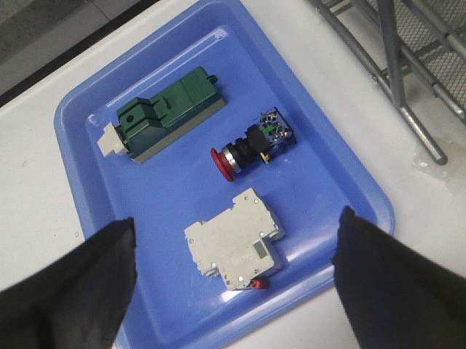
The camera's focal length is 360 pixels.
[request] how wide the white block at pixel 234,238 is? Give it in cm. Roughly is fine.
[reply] 8 cm
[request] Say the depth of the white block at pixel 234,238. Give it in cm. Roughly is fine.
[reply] 30 cm
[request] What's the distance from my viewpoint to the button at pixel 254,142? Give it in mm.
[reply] 323 mm
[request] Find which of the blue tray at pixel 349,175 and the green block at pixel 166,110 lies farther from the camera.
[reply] the green block
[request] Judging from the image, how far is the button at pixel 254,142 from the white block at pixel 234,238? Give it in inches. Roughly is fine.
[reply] 3 in
